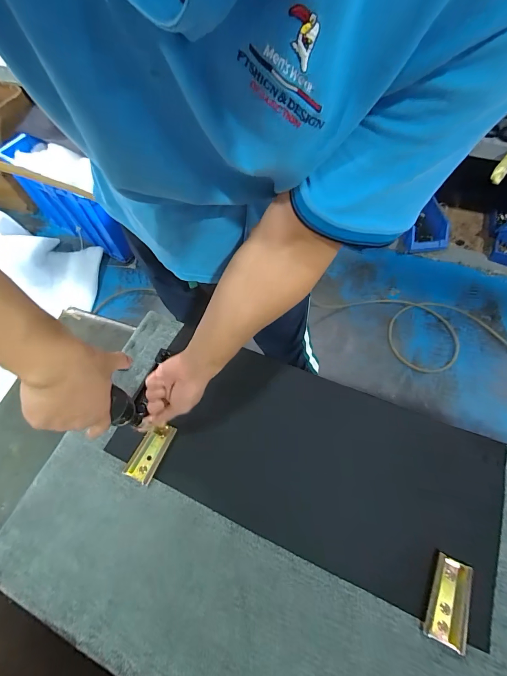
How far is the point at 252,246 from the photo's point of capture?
1.133 ft

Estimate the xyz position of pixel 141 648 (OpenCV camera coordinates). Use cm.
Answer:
(-14.1, 39.1, 40.2)

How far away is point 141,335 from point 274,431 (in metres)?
0.45

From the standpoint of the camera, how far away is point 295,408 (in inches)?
34.46

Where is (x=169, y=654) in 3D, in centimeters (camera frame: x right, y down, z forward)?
(-10.5, 39.5, 39.9)

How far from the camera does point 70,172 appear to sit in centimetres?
135.2

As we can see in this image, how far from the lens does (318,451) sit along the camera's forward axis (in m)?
0.79

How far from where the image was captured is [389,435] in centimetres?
68.0

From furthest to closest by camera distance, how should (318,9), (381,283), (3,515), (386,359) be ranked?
(381,283) → (386,359) → (3,515) → (318,9)

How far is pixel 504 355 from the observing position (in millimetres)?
1162

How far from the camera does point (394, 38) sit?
0.488ft

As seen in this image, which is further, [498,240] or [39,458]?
[498,240]

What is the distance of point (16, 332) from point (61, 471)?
0.37 metres

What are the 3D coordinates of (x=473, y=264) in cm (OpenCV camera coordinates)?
(91.1, -30.4, 132.0)

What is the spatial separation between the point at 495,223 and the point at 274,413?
1.25m

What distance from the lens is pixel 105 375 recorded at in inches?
13.68

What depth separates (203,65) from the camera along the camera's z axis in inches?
7.48

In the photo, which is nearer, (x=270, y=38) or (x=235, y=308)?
(x=270, y=38)

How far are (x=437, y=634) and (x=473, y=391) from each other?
2.966 feet

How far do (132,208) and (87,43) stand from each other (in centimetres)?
21.8

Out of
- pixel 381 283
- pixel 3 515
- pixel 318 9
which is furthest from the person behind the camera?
pixel 381 283

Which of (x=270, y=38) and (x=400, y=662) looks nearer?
(x=270, y=38)

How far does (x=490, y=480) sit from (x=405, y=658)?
263mm
